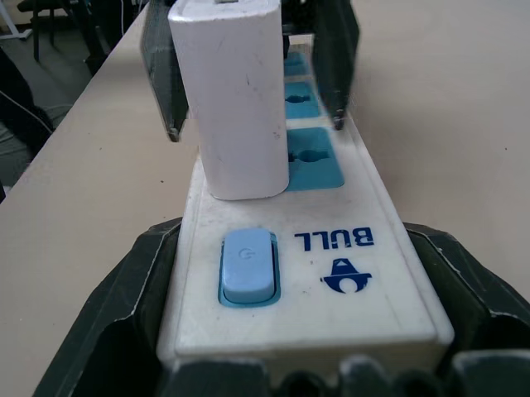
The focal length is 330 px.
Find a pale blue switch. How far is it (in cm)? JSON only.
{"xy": [247, 272], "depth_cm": 6.8}
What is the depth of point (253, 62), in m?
0.069
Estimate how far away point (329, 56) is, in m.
0.111
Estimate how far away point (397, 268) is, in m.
0.070
